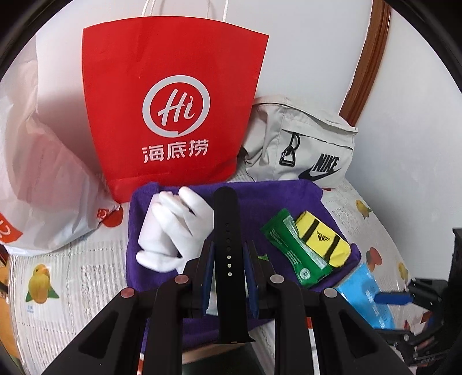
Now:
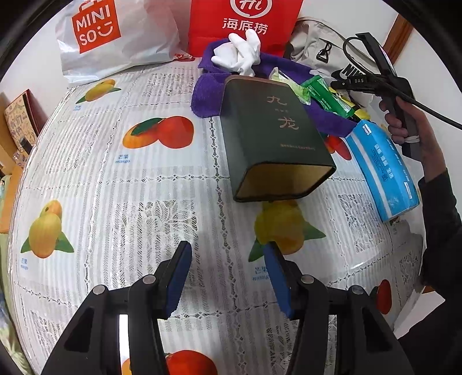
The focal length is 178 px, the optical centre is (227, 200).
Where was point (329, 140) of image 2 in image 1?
hidden
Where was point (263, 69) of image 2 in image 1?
hidden
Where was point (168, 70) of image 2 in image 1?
[95, 255]
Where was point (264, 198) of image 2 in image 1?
out of view
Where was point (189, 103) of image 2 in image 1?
hidden
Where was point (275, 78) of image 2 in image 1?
hidden
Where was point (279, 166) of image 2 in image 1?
out of view
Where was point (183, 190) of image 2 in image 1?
out of view
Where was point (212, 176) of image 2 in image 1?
out of view
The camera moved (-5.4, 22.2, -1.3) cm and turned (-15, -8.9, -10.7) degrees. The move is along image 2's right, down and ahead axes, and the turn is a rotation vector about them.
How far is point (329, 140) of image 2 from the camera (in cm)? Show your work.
Same point in image 1: hidden, so can't triangulate
Depth ≈ 23.2 cm
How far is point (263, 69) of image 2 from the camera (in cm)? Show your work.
Same point in image 1: hidden, so can't triangulate
Depth ≈ 29.2 cm
